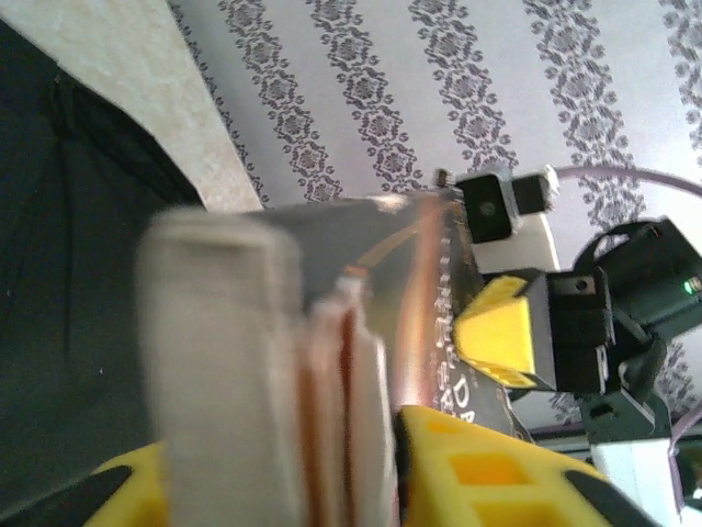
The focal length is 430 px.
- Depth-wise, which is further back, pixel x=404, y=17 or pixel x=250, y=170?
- pixel x=250, y=170
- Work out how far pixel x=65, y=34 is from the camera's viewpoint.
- 0.450 m
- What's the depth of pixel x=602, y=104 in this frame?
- 0.562 m
